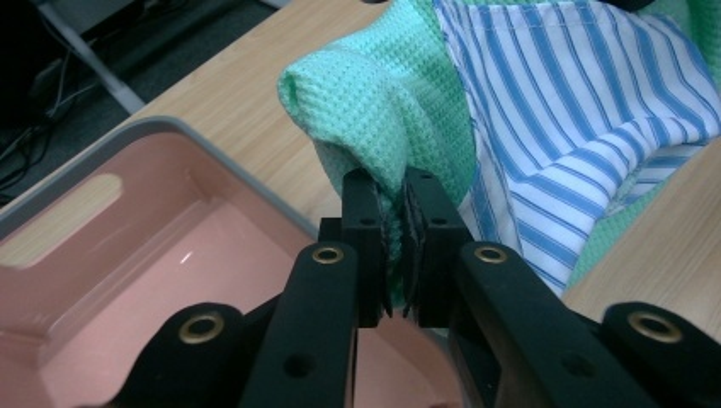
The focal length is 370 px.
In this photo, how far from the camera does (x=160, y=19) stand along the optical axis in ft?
5.722

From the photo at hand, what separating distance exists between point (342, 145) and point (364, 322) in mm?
44

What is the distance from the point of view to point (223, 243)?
290 mm

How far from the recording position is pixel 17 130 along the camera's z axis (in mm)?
1391

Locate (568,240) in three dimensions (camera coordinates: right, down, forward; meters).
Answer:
(0.059, 0.010, 0.103)

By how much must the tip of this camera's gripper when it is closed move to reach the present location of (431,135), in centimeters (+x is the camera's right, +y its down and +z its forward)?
(1.1, -2.2, -0.2)

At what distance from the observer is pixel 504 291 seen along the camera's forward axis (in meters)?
0.061

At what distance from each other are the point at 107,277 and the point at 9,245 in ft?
0.224

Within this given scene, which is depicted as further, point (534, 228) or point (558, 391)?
point (534, 228)

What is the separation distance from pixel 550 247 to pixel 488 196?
0.024 metres

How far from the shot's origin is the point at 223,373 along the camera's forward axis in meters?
0.051

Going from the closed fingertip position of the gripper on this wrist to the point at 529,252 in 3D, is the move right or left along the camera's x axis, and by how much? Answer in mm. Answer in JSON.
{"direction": "right", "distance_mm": 39}

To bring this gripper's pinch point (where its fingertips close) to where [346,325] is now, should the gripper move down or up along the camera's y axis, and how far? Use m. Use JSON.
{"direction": "down", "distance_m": 0.016}

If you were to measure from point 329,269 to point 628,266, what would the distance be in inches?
9.75

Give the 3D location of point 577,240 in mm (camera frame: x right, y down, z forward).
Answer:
(61, 10, 103)

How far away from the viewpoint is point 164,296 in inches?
10.86

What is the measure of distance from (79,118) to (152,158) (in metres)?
1.590

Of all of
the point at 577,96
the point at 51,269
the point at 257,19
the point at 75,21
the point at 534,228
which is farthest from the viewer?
the point at 257,19

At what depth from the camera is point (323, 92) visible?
0.311ft

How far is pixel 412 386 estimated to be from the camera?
22.0 cm

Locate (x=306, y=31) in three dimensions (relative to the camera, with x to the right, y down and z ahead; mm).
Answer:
(-62, -198, 422)

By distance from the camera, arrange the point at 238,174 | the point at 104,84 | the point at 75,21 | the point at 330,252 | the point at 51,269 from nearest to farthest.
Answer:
the point at 330,252 → the point at 238,174 → the point at 51,269 → the point at 75,21 → the point at 104,84

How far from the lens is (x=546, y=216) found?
0.108 m

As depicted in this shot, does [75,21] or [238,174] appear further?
[75,21]

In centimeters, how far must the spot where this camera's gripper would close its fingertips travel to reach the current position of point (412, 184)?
1.6

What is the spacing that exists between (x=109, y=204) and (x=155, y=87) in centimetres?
146.8
